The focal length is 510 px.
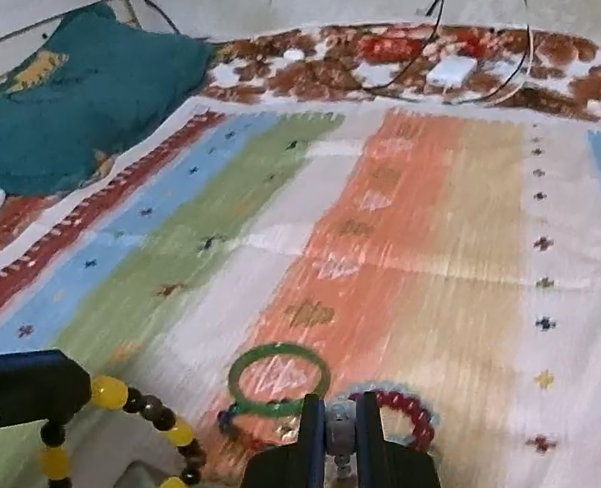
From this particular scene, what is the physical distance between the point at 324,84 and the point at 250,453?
786 millimetres

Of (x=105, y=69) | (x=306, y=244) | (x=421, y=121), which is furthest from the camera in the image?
(x=105, y=69)

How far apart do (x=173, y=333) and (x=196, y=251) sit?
12.7cm

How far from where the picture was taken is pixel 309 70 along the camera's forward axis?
100.7 cm

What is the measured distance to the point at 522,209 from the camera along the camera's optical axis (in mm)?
518

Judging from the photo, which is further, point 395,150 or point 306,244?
point 395,150

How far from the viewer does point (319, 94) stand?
0.922m

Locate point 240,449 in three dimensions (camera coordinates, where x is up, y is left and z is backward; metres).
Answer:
(-0.134, 0.041, -0.312)

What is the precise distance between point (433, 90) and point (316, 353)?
2.117 ft

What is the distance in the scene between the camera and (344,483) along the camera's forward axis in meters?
0.127

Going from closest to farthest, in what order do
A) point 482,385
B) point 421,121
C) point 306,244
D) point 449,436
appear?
1. point 449,436
2. point 482,385
3. point 306,244
4. point 421,121

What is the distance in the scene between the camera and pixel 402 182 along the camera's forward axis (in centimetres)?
59.5

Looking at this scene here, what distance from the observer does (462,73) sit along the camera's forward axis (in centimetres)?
90.1

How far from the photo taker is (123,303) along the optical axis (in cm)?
46.3

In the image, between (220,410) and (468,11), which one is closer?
(220,410)

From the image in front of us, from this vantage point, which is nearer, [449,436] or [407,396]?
[449,436]

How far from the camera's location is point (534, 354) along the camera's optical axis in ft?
1.121

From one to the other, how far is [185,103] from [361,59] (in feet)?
1.222

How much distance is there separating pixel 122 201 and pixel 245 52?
0.611 m

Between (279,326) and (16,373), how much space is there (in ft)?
0.933

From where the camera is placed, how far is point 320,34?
112.0cm

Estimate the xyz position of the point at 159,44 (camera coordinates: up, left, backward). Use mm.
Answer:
(443, 316, -1027)

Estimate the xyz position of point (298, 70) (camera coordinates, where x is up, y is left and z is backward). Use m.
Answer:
(0.362, 0.010, -1.013)
